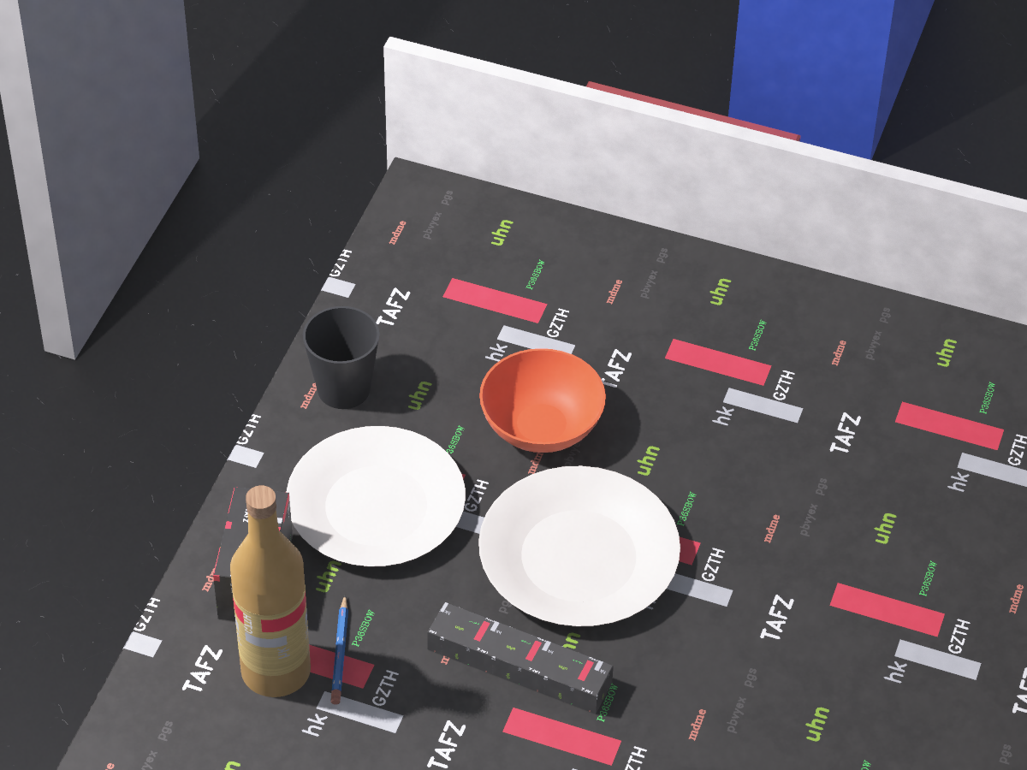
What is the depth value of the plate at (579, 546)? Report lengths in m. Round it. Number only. 3.2
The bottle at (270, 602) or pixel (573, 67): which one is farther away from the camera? pixel (573, 67)
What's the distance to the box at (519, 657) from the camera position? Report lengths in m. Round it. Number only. 3.0
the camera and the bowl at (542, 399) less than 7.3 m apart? Yes
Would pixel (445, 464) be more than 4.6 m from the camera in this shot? No
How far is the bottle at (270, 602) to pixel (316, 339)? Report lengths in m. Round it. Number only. 0.5
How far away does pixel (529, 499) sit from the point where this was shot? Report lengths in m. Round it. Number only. 3.2
